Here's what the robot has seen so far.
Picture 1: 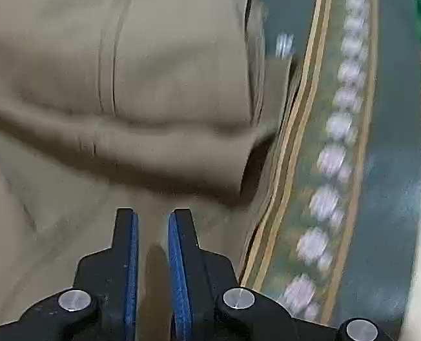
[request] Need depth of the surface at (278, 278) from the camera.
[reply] 14.0cm.
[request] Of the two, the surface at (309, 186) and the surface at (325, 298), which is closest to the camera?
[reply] The surface at (325, 298).
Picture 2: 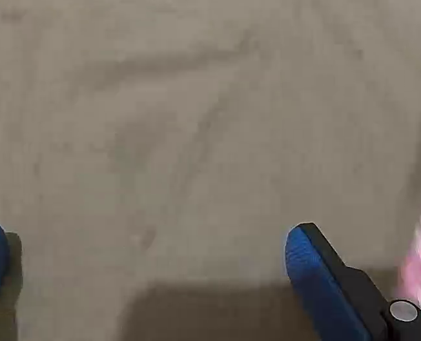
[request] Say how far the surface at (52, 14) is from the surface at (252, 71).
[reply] 9.0cm.
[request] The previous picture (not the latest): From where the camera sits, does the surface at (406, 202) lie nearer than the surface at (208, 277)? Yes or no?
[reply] No.
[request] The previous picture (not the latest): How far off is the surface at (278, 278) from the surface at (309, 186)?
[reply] 3.8cm.
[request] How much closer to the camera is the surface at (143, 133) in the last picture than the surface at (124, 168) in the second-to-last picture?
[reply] 2.8cm.
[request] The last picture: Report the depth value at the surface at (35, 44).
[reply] 14.7cm.
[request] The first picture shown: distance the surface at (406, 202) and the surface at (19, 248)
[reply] 15.2cm.
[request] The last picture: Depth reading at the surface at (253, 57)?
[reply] 16.0cm.
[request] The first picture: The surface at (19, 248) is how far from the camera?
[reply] 14.8cm.
